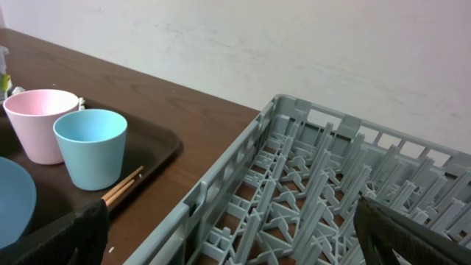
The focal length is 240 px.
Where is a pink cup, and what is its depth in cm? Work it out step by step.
Position in the image: (34, 107)
Opposite edges: (40, 89), (40, 163)
Size in the image = 163 - 89 = 74 px
Real size ~ 10.1 cm
Distance from the camera = focal length * real size / size in the image = 240 * 10.1 / 74 = 32.8 cm
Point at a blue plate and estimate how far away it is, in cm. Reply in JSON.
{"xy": [17, 183], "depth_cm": 24.3}
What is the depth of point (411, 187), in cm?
29.8
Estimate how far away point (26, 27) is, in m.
0.792
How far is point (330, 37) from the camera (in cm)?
51.4
